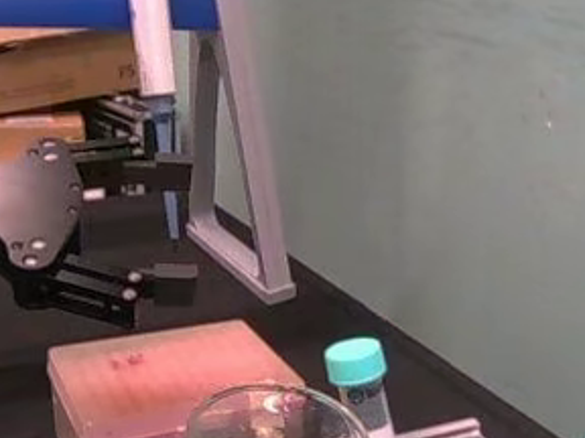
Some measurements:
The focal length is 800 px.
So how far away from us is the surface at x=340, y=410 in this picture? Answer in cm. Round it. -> 20
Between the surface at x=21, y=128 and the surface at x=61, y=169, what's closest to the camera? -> surface at x=61, y=169
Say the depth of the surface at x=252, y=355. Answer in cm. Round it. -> 43
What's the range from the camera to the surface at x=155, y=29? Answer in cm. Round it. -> 53
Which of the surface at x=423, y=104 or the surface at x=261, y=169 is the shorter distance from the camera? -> surface at x=261, y=169
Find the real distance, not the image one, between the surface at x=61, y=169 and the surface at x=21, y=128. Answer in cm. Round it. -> 155
